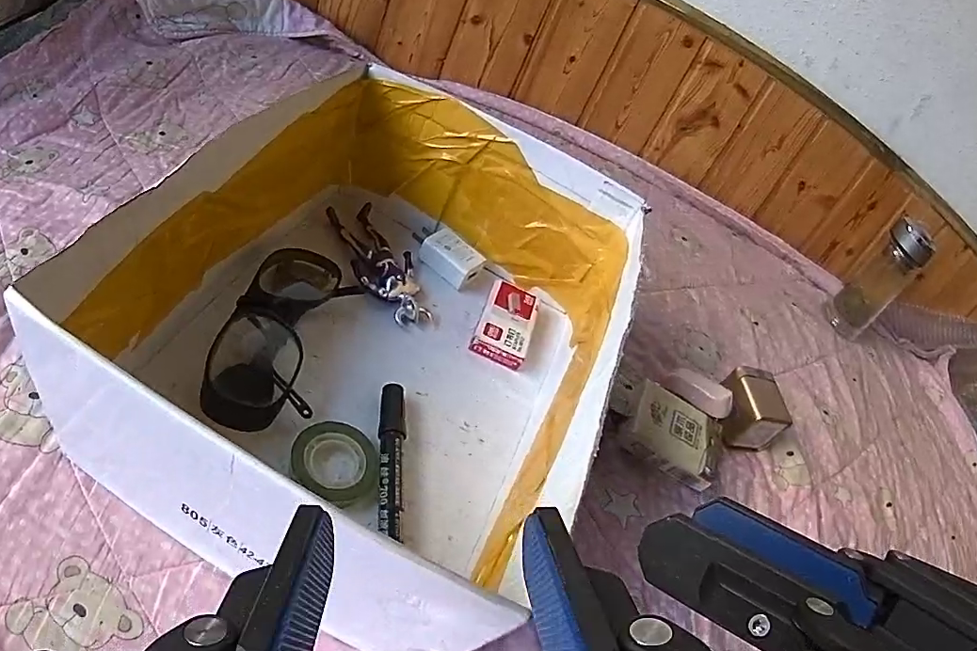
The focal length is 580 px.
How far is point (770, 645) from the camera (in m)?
0.098
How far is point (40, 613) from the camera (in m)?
0.213
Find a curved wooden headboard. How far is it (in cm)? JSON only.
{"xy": [615, 45], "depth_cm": 58.1}
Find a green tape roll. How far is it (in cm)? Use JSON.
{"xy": [331, 461], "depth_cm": 31.3}
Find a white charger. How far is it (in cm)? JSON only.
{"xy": [446, 260], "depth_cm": 42.6}
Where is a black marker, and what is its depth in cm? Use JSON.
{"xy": [392, 458], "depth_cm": 31.6}
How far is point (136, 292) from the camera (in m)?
0.272
